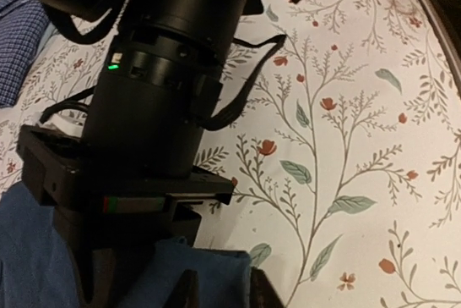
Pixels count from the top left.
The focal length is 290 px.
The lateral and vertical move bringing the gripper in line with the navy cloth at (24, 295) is 0.131 m to the left and 0.067 m down.
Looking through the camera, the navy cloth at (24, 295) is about 0.137 m away.
